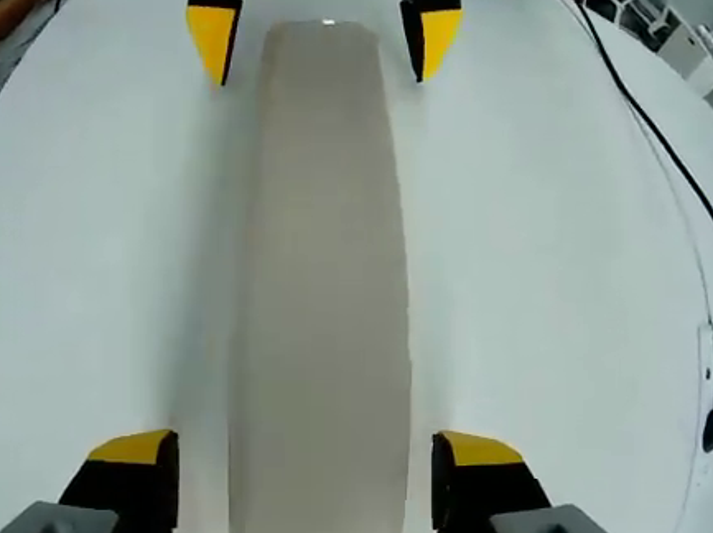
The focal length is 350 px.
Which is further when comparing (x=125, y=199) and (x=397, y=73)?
(x=397, y=73)

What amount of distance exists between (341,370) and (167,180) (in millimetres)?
113

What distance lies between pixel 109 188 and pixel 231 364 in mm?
103

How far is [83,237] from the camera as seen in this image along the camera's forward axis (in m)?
0.12

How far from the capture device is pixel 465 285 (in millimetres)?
144

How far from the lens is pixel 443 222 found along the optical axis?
0.15 m

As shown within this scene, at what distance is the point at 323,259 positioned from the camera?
0.449 feet

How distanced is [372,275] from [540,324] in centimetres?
8.4

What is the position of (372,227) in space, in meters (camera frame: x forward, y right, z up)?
(0.144, 0.007, 0.016)

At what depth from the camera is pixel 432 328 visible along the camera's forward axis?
136 millimetres

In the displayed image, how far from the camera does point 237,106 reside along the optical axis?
0.15m

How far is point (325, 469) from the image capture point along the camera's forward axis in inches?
4.49

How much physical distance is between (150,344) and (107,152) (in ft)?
0.34

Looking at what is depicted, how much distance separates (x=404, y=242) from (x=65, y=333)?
154mm

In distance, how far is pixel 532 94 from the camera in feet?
0.64

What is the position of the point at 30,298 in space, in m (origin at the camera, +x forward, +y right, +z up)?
(0.109, -0.152, -0.014)

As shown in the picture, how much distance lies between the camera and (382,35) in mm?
188

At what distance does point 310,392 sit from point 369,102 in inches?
5.54

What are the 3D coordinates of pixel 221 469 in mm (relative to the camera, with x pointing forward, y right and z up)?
(107, -49, -77)

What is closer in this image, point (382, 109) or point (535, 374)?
point (535, 374)

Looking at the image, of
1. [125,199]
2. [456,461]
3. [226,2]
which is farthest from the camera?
[125,199]

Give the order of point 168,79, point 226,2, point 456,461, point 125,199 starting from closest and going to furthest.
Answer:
1. point 456,461
2. point 226,2
3. point 125,199
4. point 168,79

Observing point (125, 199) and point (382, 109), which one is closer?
point (125, 199)
